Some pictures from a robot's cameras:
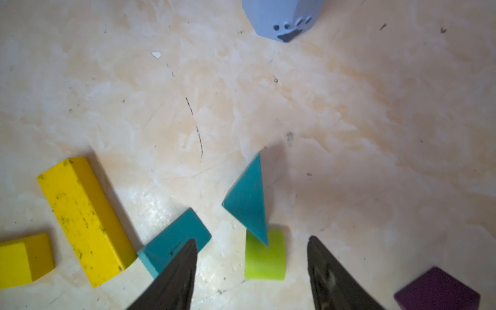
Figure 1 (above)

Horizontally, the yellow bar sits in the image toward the left.
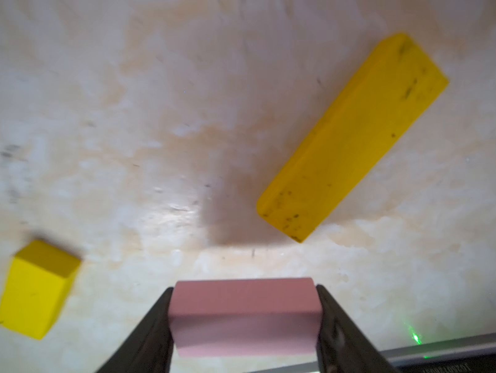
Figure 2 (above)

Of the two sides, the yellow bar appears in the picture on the right.
